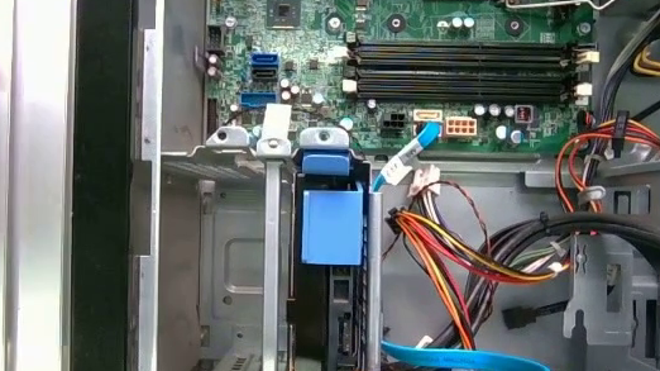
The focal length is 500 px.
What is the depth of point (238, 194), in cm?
33.2
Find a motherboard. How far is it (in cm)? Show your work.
Location: (358, 13)
Endpoints: (207, 27), (592, 27)
Span in pixels = 592 - 207 = 385 px
True span: about 24.2 cm
Depth = focal length * true span / span in pixels = 500 * 24.2 / 385 = 31.4 cm
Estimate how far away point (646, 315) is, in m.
0.318
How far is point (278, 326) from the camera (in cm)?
18.1
